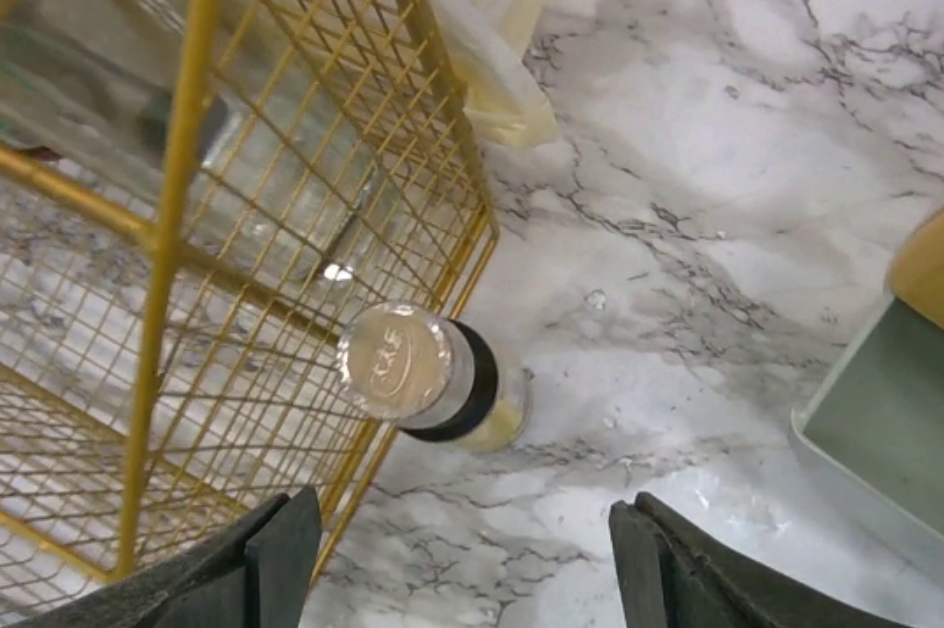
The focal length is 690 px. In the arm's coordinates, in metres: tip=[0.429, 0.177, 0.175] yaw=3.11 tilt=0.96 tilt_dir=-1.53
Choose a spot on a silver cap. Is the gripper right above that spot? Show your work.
Silver cap: at (427, 378)
Going straight down, the gripper lands at: (524, 494)
Gap right in the image ≈ -0.009 m
Gap up in the image ≈ 0.029 m
Image right, in the arm's axes = (cos(yaw), sin(yaw)) = (cos(3.11), sin(3.11)) = (-1.000, 0.032)
Image up, in the arm's axes = (-sin(yaw), cos(yaw)) = (-0.032, -1.000)
Move = gap right × image right + gap up × image up = -0.009 × (-1.000, 0.032) + 0.029 × (-0.032, -1.000) = (0.008, -0.029) m
Goal = tip + move = (0.429, 0.177) + (0.008, -0.029) = (0.437, 0.148) m
Length of the move = √(0.008² + (-0.029)²) = 0.030 m
Lined up (within 0.02 m)? 0.030 ≥ 0.02, so no
